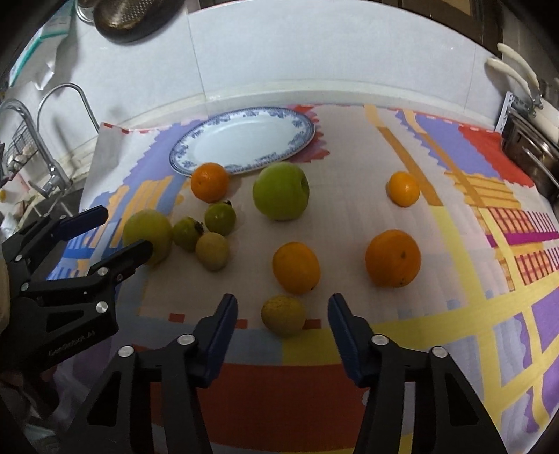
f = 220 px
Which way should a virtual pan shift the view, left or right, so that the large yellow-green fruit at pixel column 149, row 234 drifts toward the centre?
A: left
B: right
A
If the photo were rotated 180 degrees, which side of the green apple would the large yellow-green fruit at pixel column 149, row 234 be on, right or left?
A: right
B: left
A
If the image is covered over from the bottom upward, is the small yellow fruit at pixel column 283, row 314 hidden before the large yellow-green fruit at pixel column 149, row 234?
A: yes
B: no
A
